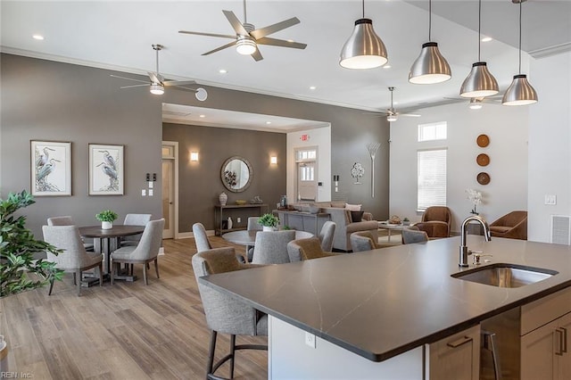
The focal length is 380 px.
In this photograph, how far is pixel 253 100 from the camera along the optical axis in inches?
325

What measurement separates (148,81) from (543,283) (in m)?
6.72

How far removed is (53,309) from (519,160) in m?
8.71

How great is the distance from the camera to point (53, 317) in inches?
154

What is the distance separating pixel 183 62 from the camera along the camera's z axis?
249 inches

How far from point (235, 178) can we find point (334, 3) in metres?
6.64

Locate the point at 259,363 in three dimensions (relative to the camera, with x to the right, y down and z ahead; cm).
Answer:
(-20, 133, 291)

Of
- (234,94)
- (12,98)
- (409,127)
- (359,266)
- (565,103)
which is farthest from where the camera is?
(409,127)

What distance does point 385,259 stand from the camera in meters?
2.46

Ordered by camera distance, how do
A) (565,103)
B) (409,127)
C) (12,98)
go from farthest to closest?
1. (409,127)
2. (12,98)
3. (565,103)

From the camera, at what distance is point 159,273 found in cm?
581

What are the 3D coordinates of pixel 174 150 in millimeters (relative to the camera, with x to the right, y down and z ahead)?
(-2721, -973, 9297)

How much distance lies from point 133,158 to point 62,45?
2.03 metres

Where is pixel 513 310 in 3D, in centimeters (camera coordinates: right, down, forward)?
(102, 54, 170)

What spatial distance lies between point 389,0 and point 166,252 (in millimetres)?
5901

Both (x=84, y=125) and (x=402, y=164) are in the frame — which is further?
(x=402, y=164)

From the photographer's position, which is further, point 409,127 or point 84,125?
point 409,127

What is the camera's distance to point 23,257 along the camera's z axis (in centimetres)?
174

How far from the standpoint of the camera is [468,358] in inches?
54.7

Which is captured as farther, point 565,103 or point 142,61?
point 142,61

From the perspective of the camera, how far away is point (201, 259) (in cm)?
234

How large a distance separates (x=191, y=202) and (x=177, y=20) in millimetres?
5566

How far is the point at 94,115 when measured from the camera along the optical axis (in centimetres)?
634
